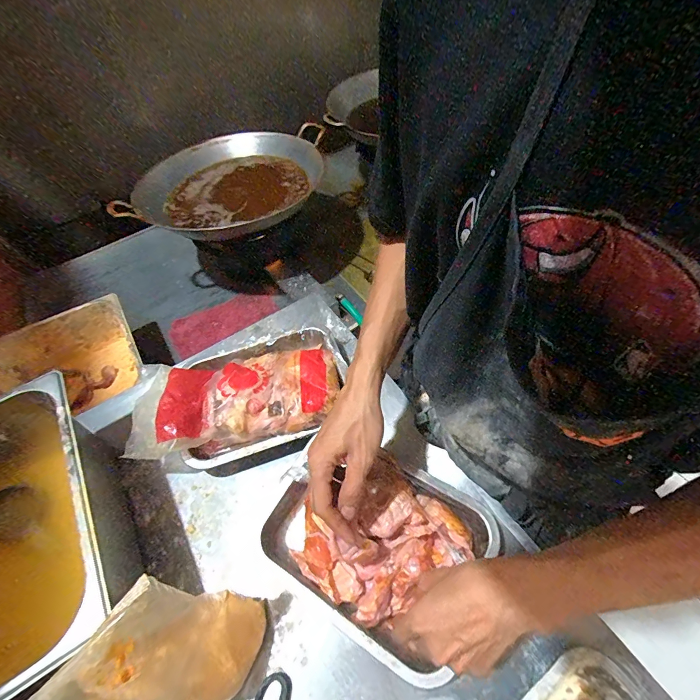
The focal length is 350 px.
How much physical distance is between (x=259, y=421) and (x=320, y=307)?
0.269 meters

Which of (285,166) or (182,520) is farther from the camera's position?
(285,166)

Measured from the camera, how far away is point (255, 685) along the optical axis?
380 mm

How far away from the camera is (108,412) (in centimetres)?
58.8

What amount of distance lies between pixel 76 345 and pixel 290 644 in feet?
2.696

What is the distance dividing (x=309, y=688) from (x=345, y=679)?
0.040 meters

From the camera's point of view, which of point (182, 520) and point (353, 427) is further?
point (182, 520)

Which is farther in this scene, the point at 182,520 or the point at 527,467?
the point at 182,520

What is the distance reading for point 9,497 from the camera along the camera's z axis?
49.1 centimetres

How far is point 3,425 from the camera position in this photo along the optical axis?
0.460 meters

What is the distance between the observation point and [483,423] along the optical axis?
353 mm

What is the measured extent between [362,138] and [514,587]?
3.806 ft

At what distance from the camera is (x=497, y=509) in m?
0.469

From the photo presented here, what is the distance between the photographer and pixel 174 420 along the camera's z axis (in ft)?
1.568

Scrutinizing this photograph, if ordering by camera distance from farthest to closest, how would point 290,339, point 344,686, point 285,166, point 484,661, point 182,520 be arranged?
1. point 285,166
2. point 290,339
3. point 182,520
4. point 344,686
5. point 484,661

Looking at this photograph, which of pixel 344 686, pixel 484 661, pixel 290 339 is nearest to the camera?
pixel 484 661

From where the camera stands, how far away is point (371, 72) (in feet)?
3.493

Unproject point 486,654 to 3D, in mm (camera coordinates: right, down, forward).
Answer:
(115, 257, 298)

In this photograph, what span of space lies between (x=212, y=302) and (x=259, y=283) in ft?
0.458

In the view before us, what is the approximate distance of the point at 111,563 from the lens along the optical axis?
1.518 feet

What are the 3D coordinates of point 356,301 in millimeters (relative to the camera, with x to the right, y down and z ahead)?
(16, -130, 948)

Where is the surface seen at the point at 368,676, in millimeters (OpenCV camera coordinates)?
(20, 355, 384)

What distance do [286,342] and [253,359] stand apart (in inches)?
2.43
